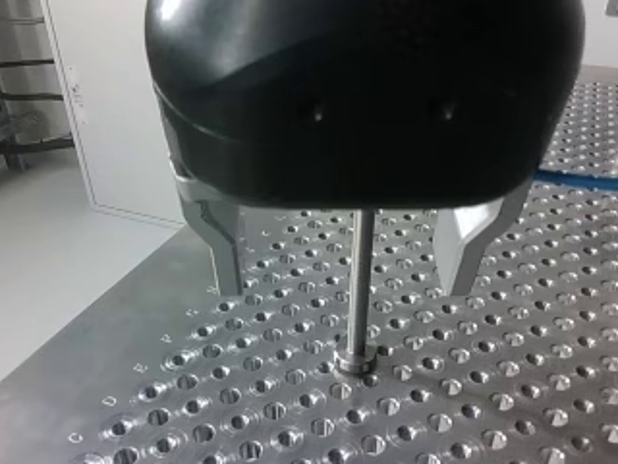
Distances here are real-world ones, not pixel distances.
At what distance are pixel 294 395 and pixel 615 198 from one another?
0.859 feet

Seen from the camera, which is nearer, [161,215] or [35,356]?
[35,356]

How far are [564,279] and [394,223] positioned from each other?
9.9cm

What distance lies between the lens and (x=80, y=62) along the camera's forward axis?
1492 millimetres

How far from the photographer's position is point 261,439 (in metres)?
0.219

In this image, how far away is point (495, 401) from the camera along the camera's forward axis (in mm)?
236

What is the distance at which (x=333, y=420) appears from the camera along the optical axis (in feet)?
0.743

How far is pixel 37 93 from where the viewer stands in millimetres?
1873

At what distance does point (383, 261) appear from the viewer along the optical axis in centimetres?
32.2

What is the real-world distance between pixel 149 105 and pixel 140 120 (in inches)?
2.33

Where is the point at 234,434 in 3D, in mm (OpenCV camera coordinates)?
(-28, 77, 221)

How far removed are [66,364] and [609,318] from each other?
9.78 inches

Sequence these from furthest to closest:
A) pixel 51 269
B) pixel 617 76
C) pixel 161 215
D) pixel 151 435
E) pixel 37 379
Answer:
pixel 161 215, pixel 51 269, pixel 617 76, pixel 37 379, pixel 151 435

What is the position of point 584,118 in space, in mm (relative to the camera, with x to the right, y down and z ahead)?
(230, -94, 500)

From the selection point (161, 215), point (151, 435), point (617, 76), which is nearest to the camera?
point (151, 435)

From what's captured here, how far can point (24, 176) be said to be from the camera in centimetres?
195.6

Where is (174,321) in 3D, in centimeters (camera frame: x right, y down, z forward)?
(-6.3, 4.2, 27.5)

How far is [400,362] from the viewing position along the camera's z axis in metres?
0.254

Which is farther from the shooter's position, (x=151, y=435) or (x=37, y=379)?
(x=37, y=379)

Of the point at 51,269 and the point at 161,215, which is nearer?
the point at 51,269

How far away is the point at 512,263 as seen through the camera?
1.049 ft

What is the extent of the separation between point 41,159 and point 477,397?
2106 millimetres

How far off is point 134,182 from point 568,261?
1.472 meters
